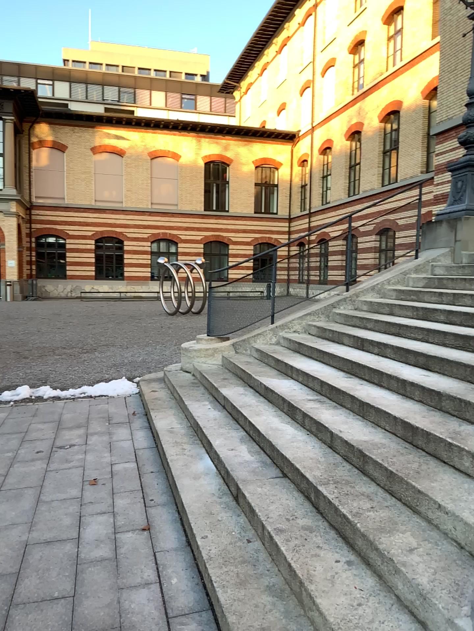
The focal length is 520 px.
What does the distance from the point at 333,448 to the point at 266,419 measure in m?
0.79

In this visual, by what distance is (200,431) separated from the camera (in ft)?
15.1

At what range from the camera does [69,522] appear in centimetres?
338

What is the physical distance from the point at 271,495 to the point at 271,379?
1927mm

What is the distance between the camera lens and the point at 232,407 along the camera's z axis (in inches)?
194

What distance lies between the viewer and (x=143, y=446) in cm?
471

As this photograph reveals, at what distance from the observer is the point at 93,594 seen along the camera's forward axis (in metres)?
2.64

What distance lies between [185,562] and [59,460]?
197 cm

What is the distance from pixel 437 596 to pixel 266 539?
1004 mm

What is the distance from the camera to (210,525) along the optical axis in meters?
3.03

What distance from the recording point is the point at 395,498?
270 cm

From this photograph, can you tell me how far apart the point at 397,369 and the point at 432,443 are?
110cm

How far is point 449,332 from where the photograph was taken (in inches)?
173

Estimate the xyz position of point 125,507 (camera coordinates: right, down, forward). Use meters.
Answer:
(-0.75, 1.36, 3.57)

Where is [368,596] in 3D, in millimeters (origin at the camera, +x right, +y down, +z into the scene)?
(537, 1175, 2135)

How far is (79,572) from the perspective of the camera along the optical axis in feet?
9.28

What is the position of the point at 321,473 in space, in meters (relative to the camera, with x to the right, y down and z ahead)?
(0.49, 0.95, 3.03)
